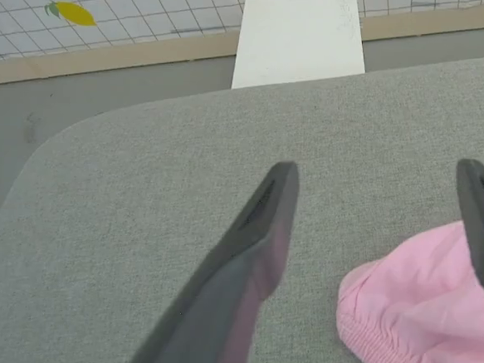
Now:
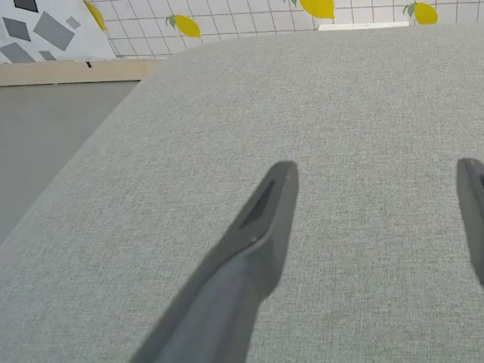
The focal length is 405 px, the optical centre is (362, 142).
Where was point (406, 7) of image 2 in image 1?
out of view
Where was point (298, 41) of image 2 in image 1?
[214, 136]
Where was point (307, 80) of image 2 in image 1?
hidden
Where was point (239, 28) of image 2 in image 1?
[143, 11]
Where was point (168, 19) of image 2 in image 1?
[48, 8]
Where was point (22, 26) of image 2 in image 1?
out of view
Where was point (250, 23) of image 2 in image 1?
[156, 4]
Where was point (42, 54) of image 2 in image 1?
out of view
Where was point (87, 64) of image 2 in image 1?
out of view
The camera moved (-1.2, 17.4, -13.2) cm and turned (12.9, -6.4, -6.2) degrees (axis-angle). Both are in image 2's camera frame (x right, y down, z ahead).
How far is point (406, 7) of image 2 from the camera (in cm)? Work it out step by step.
Same point in image 1: out of view, so can't triangulate
Depth by eye ≈ 94.8 cm
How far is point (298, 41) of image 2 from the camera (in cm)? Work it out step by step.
Same point in image 1: (214, 136)
Lens distortion: small
With the camera's turn undone = (214, 136) rotated by (-12.9, 6.4, 6.2) degrees = (258, 214)
Disparity in y = 214 − 41 = 173 px
Pixels from centre = 214 − 142 = 72 px
Depth = (focal length × move down − pixels from centre × move ahead) ÷ disparity = (405 × 17.4 − 72 × (-13.2)) ÷ 173 = (7047 − (-950.4)) ÷ 173 = 7997.4 ÷ 173 = 46.2 cm
